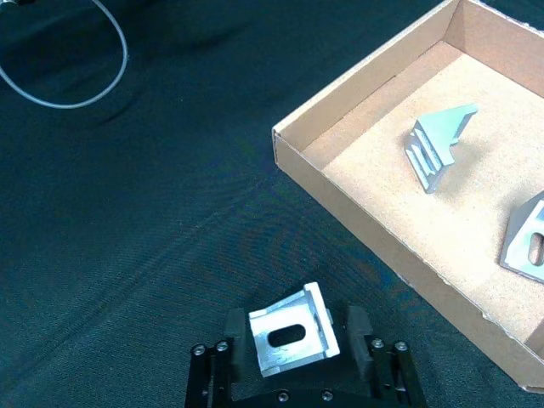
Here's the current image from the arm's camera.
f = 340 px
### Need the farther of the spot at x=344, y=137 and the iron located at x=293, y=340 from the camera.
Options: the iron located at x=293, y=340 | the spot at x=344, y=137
the spot at x=344, y=137

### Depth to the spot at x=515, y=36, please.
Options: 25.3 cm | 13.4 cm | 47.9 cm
25.3 cm

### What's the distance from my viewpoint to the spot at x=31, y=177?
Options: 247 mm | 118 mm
247 mm

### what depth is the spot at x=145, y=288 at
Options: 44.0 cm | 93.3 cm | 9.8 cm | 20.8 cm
20.8 cm

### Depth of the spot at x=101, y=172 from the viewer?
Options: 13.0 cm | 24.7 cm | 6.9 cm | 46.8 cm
24.7 cm

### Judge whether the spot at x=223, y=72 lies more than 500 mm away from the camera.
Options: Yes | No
No

